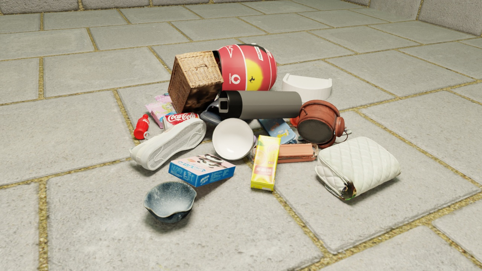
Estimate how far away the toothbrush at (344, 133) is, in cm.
106.3
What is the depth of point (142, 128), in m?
1.035
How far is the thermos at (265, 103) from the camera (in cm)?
100.2
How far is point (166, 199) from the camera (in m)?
0.715
